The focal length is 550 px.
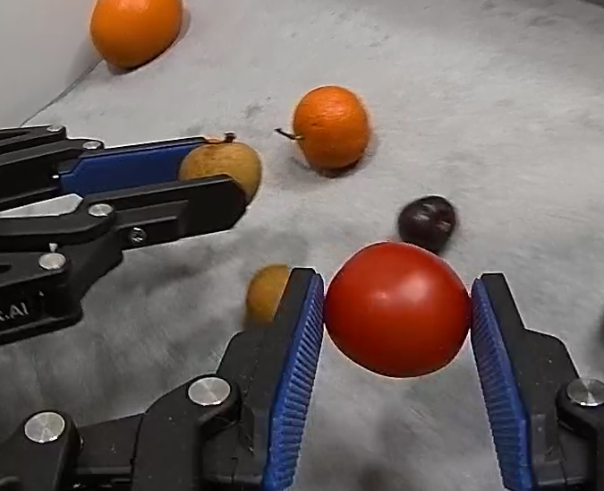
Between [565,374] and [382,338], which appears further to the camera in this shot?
[382,338]

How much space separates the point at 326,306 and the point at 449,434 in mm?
75

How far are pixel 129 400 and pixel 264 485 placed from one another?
0.161 meters

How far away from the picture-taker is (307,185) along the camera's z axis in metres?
0.251

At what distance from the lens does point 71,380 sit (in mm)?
233

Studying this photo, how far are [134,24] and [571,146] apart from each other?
29.2 centimetres

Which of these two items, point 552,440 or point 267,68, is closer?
point 552,440

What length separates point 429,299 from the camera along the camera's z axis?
4.43 inches

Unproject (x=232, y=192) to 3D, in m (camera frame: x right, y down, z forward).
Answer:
(-0.022, -0.017, 0.175)

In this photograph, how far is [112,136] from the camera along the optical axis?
0.329 meters

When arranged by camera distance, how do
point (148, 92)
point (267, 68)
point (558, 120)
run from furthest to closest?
point (148, 92) → point (267, 68) → point (558, 120)

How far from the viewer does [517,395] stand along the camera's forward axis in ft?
0.266

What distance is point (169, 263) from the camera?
0.827 ft

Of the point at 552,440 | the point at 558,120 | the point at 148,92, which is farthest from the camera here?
the point at 148,92

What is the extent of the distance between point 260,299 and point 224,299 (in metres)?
0.033

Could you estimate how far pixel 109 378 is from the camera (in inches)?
8.93

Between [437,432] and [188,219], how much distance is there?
10.4cm

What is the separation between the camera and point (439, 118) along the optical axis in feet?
0.798

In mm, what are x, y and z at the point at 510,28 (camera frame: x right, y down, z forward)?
(108, -113, 258)

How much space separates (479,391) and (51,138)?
0.184 meters

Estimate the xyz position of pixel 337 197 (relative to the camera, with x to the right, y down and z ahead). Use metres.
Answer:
(0.016, -0.021, 0.241)

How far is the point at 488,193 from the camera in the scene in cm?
21.1

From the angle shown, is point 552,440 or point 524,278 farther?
point 524,278
